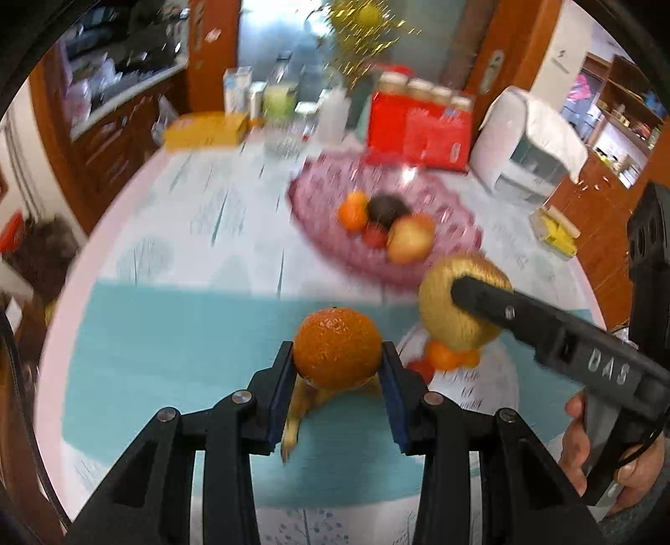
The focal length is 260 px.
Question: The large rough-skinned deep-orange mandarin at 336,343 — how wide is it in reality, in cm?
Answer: 3.9

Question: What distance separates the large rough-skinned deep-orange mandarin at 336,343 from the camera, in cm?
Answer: 10.4

